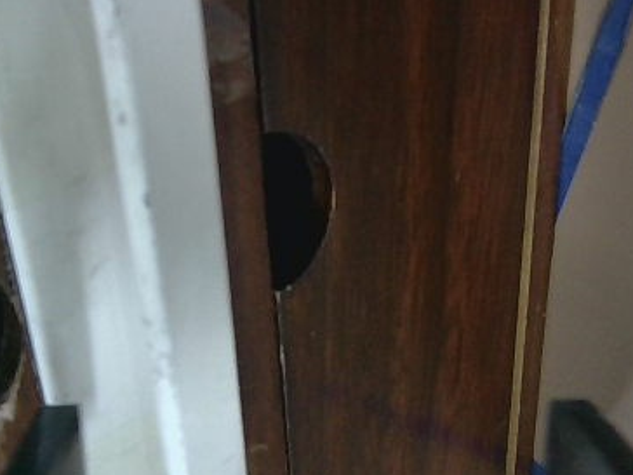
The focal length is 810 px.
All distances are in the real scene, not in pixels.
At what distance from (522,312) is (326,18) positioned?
0.13m

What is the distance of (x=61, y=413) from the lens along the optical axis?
0.439 ft

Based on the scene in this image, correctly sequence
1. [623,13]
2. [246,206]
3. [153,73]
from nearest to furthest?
[153,73] < [246,206] < [623,13]

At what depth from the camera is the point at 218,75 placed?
0.513 feet

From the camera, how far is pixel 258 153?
6.66 inches

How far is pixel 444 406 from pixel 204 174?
0.15 metres

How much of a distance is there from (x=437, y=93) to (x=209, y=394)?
0.10m

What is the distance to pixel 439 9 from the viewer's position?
0.19 m

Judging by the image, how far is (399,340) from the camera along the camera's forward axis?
0.738ft

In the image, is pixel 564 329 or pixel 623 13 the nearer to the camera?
pixel 623 13

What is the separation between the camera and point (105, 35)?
10.4cm

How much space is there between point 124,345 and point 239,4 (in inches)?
2.70

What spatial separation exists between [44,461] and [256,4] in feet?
0.30

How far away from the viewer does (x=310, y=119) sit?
0.18m

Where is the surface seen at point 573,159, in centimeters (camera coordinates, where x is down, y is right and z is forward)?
(-2.3, 7.6, 24.7)

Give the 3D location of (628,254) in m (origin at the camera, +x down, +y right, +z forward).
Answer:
(0.005, 0.091, 0.247)

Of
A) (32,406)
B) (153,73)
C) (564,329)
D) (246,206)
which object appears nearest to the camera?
(153,73)

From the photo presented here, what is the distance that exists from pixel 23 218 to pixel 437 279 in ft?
0.42

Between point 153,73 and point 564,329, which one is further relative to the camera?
point 564,329

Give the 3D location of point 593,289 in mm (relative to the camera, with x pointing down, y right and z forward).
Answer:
(16, 85, 260)

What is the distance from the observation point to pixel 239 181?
0.550 ft

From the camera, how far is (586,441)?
129mm

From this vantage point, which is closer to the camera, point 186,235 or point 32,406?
point 186,235
